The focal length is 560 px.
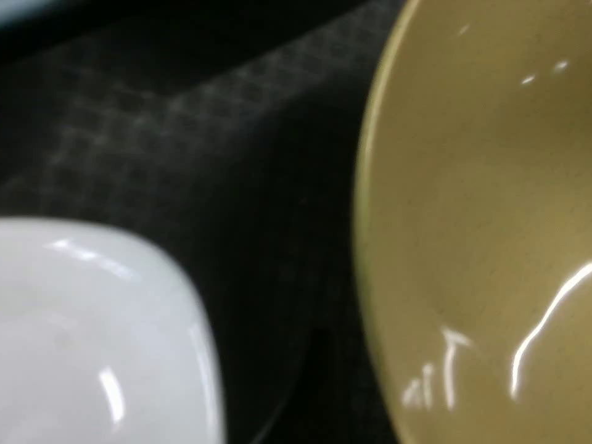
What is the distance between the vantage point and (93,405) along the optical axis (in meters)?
0.165

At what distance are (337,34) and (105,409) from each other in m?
0.165

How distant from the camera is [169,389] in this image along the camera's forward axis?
16.5 centimetres

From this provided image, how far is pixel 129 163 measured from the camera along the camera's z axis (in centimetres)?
18.8

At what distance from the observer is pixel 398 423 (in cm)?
13.3

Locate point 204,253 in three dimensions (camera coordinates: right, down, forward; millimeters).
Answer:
(-32, 11, 196)

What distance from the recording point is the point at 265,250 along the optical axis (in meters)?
0.206

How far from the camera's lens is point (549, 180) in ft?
0.800

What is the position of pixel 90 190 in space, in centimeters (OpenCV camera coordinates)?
(-6.7, -1.0, 18.1)

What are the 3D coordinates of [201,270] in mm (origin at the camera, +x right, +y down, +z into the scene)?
(-33, 17, 195)

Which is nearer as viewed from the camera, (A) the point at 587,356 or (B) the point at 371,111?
(B) the point at 371,111

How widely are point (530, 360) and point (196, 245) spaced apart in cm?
14.3

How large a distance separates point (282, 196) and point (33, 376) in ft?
0.338

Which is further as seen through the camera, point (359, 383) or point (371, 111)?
point (359, 383)

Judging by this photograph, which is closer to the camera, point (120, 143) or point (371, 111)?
point (371, 111)

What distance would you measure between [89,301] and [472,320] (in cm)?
14.5

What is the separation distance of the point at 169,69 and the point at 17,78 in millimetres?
49

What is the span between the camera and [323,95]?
224 mm

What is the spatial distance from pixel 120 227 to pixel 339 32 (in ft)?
0.393

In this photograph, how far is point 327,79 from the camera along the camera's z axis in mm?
226

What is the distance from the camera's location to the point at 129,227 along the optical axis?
186 millimetres
